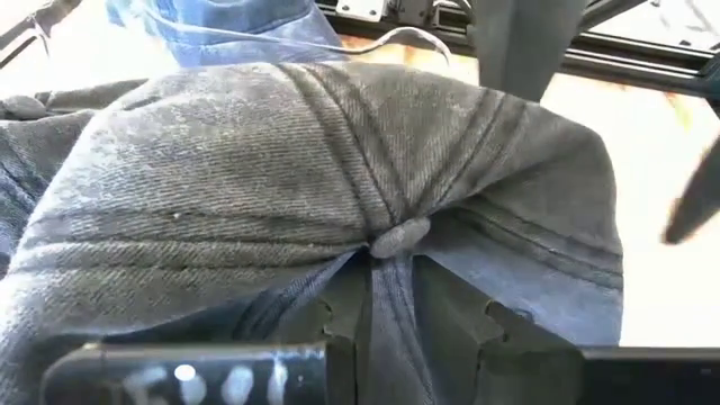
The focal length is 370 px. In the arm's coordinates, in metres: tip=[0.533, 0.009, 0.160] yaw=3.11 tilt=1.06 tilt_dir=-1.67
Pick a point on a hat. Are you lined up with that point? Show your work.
Hat: pixel (336, 179)
Spot straight below the gripper: (396, 268)
Error right in the picture: about -0.020 m
Error up in the picture: about 0.007 m
Picture right, in the arm's axes = (cos(yaw), sin(yaw)) = (cos(3.11), sin(3.11)) = (-1.000, 0.032)
Picture up, in the arm's axes = (-sin(yaw), cos(yaw)) = (-0.032, -1.000)
Move = error right * picture right + error up * picture up = -0.020 * (-1.000, 0.032) + 0.007 * (-0.032, -1.000) = (0.020, -0.008) m
Goal = tip + move = (0.533, 0.009) + (0.020, -0.008) = (0.553, 0.001) m
Distance to move = sqrt(0.020^2 + (-0.008)^2) = 0.022 m
Lined up (within 0.02 m)? 0.022 >= 0.02, so no
